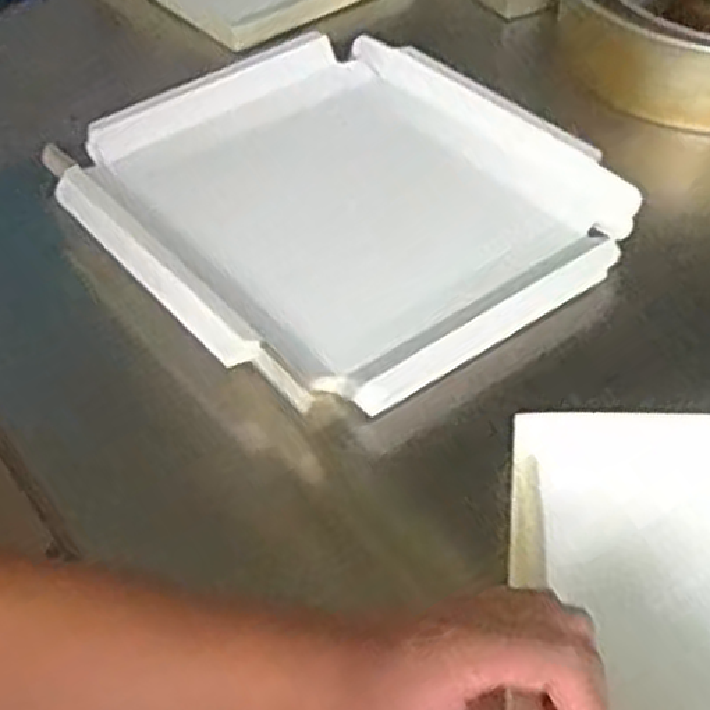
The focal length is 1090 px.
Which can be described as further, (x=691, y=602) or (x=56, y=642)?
(x=691, y=602)

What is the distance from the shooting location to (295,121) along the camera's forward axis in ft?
2.679

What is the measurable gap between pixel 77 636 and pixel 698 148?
0.640m

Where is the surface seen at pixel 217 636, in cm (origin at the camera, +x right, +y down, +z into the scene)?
(-5.9, 11.9, 46.9)

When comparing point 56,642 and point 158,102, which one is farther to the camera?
point 158,102

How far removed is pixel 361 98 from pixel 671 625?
45.7 centimetres

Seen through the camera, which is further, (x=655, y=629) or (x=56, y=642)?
(x=655, y=629)

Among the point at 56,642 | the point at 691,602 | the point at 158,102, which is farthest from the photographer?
the point at 158,102

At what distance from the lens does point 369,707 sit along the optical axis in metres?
0.458

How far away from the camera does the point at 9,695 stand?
45.4 centimetres

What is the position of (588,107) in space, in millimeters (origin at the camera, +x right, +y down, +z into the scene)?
(197, -209, 911)

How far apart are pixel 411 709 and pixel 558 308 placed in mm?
336

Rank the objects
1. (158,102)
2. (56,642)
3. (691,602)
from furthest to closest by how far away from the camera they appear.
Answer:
1. (158,102)
2. (691,602)
3. (56,642)

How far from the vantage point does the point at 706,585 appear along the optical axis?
55.3 centimetres

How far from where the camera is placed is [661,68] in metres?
0.866

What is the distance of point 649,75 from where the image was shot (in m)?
0.871

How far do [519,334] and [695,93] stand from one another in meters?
0.299

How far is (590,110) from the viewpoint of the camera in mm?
910

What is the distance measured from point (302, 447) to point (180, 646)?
204 mm

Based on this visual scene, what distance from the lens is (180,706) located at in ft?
1.549

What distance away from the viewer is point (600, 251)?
0.720 metres

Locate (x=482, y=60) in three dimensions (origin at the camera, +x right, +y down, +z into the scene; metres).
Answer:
(0.119, -0.276, 1.003)

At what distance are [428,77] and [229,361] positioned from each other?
1.047ft
